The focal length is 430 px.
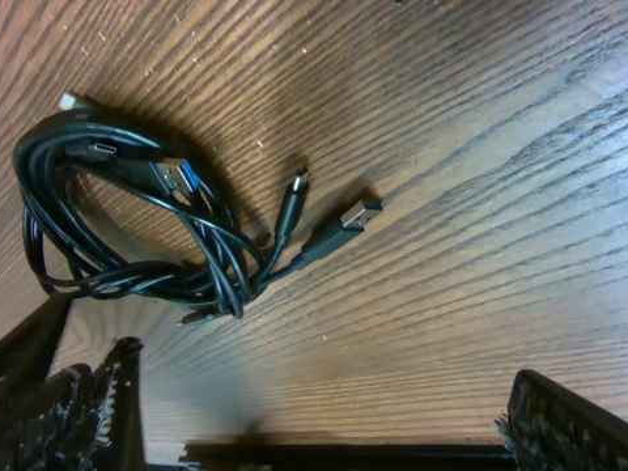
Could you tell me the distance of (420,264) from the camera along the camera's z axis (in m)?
0.182

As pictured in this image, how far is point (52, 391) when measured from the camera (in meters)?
0.075

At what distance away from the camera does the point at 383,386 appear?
0.851ft

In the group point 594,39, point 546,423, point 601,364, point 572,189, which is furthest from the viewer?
point 601,364

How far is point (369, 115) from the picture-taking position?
0.144 meters

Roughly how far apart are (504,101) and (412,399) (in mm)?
193

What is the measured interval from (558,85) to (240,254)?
14.2cm

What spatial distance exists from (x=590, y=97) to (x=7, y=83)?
0.230m

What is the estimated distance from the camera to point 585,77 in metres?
0.116

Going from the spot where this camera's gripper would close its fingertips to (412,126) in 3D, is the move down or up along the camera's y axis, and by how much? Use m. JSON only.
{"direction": "up", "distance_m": 0.071}

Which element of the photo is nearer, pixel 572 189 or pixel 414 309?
pixel 572 189

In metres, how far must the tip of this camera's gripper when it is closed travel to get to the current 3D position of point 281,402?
0.248

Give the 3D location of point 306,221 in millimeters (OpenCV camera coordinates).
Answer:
(-3, -6, 187)

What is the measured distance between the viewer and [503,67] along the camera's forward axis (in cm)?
12.1

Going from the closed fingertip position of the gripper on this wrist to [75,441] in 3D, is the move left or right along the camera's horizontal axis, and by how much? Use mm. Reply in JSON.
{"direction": "left", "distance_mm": 45}

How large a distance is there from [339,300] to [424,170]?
9.0 cm

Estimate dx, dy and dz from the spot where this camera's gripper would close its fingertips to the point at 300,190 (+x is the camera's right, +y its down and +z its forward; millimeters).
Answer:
(-5, -53, 77)

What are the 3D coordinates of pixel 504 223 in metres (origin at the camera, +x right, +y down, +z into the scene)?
(0.070, -0.005, 0.155)

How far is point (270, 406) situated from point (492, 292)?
221 mm

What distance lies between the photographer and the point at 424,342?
0.711 feet

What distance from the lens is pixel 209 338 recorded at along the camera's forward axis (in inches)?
11.46

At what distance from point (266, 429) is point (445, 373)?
0.209 meters

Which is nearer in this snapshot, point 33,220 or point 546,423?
point 546,423

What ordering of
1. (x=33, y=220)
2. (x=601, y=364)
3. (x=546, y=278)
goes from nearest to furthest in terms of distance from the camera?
(x=546, y=278)
(x=601, y=364)
(x=33, y=220)

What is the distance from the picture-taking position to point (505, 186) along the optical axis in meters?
0.145

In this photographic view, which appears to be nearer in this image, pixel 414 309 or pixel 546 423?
pixel 546 423

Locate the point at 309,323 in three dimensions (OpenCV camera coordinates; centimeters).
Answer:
(-0.3, 5.0, 24.0)
